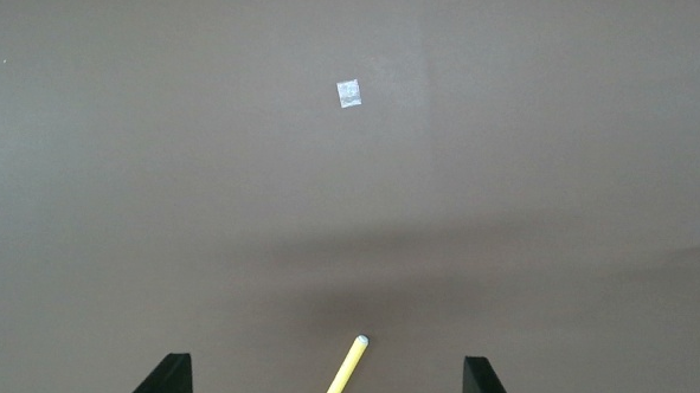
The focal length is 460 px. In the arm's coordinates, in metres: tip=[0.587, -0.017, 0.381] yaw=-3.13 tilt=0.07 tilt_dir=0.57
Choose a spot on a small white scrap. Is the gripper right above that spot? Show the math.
Small white scrap: at (350, 97)
Going straight down, the gripper lands at: (369, 203)
Offset right in the picture: about -0.021 m
Offset up in the picture: about 0.125 m
Picture right, in the arm's axes = (cos(yaw), sin(yaw)) = (cos(-3.13), sin(-3.13)) = (-1.000, -0.012)
Picture up, in the arm's axes = (-sin(yaw), cos(yaw)) = (0.012, -1.000)
Move = offset right * picture right + offset up * picture up = -0.021 * (-1.000, -0.012) + 0.125 * (0.012, -1.000) = (0.023, -0.125) m
New position = tip + move = (0.587, -0.017) + (0.023, -0.125) = (0.610, -0.142) m
Distance to move = sqrt(0.023^2 + (-0.125)^2) = 0.127 m
Lined up (within 0.02 m)? 0.127 >= 0.02, so no
